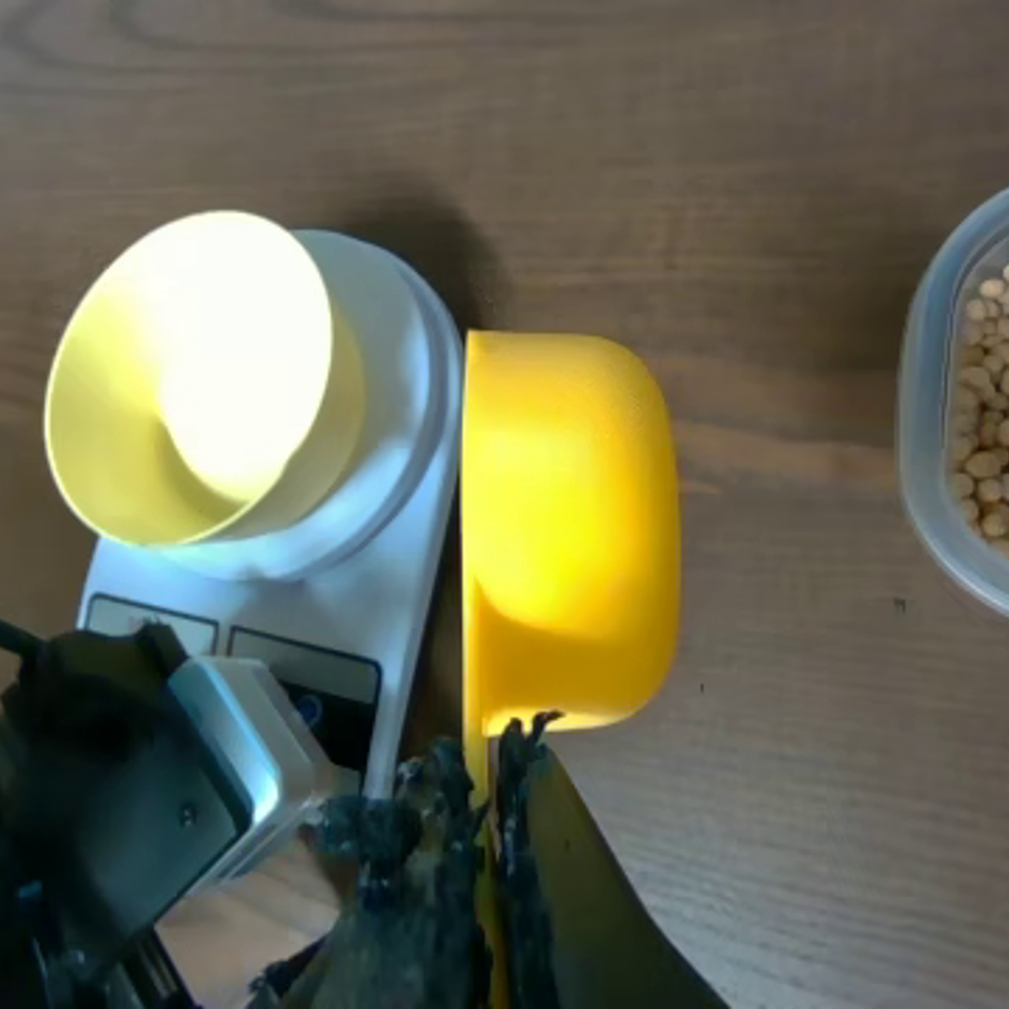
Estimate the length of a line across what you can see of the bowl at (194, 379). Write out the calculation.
Real size ≈ 11.3 cm
Edge pixels: (179, 219), (222, 535)
Size in the image = √((222 − 179)² + (535 − 219)²) = 319 px
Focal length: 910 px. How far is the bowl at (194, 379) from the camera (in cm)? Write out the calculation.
Depth = focal length × real size / size in the image = 910 × 11.3 / 319 = 32.2 cm
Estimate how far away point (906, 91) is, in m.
0.318
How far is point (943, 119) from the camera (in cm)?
31.1
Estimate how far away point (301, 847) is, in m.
0.336
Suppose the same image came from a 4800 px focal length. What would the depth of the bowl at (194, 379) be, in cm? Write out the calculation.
Depth = focal length × real size / size in the image = 4800 × 11.3 / 319 = 170.0 cm
